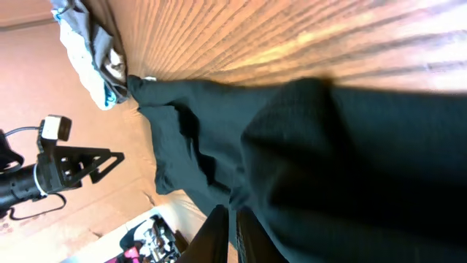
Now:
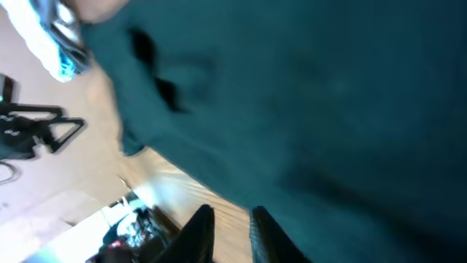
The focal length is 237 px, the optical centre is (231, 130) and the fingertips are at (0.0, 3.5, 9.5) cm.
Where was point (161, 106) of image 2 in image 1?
[201, 176]
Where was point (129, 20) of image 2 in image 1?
[177, 97]
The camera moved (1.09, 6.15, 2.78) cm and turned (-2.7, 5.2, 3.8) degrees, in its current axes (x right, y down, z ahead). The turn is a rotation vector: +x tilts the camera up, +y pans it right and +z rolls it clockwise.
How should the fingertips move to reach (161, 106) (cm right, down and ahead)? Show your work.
Same point in image 1: (201, 176)
Lens distortion: small
Without the rotation = (201, 176) rotated by (2.7, -5.2, -3.8) degrees = (182, 168)
Parallax in y = 168 - 106 = 62 px
Pixels from centre = 168 - 130 = 38 px
Depth = (focal length * move down - pixels from centre * move ahead) / parallax = (237 * 6.15 - 38 * 2.78) / 62 = (1457.55 - 105.64) / 62 = 1351.91 / 62 = 21.8 cm
Right of the camera = (x - centre x) * depth / focal length = (161 - 231) * 21.8 / 237 = -6.4 cm
Down from the camera = (y - centre y) * depth / focal length = (106 - 130) * 21.8 / 237 = -2.2 cm
From the fingertips = (right, down, depth) - fingertips = (-6.4, -2.2, 21.8) - (0.0, 3.5, 9.5) = (-6.4, -5.7, 12.3) cm
If I closed now, would that point be between the fingertips? no
